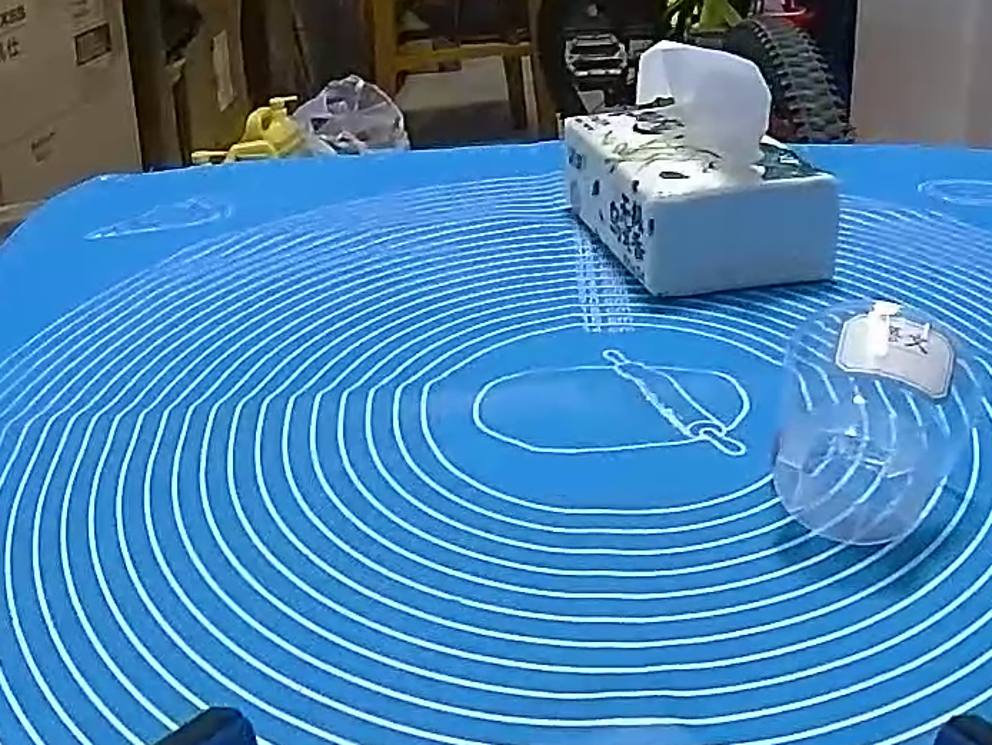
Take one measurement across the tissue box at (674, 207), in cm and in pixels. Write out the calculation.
Actual span ≈ 8.6 cm
Edges: (609, 253), (771, 140)
Span in the image = √((771 - 609)² + (253 - 140)²) = 198 px
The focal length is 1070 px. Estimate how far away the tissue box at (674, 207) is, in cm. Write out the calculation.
Distance = focal length × actual span / span in the image = 1070 × 8.6 / 198 = 46.5 cm
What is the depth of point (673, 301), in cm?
44.4
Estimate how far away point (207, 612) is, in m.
0.273
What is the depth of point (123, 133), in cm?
116.5
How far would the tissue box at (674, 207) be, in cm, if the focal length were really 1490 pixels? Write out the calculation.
Distance = focal length × actual span / span in the image = 1490 × 8.6 / 198 = 64.7 cm
